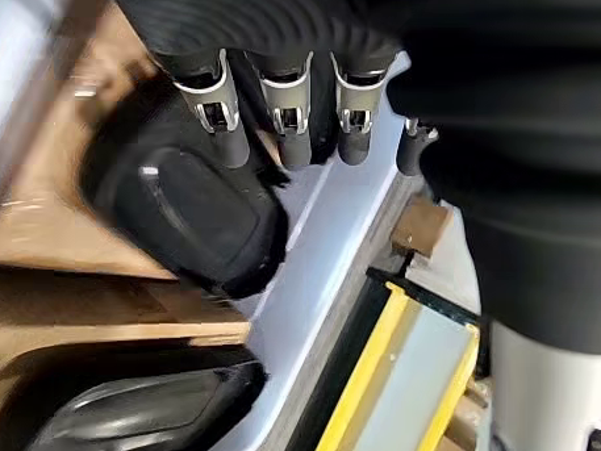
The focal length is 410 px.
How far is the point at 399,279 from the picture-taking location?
122.8 cm

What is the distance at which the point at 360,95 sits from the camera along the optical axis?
14.5 centimetres

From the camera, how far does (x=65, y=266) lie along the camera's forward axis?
252mm

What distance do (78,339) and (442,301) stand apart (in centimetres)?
103.2

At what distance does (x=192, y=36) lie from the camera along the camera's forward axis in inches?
3.79

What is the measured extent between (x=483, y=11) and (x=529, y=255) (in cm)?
3.2

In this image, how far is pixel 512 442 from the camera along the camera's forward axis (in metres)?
0.07

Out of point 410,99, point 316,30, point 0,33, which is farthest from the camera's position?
point 0,33

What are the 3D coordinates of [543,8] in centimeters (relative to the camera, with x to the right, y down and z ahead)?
(2.7, -2.4, 4.6)

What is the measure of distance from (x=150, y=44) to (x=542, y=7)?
0.286 ft

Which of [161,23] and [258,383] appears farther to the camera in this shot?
[258,383]

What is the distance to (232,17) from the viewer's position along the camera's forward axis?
86mm

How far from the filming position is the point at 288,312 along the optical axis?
0.40 meters

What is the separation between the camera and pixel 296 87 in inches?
5.63

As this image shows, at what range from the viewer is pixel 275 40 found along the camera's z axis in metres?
0.09

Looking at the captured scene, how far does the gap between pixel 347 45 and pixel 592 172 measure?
61 mm

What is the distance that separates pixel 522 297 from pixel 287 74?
0.10 metres

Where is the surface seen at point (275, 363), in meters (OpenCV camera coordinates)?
(-0.024, 0.135, 0.395)

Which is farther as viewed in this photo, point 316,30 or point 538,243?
point 316,30

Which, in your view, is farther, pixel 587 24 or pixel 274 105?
pixel 274 105

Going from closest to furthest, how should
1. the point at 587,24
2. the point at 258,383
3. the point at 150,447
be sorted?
the point at 587,24, the point at 150,447, the point at 258,383

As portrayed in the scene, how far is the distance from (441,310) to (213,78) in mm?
1090

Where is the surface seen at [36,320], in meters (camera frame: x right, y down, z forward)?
(-0.132, 0.048, 0.209)
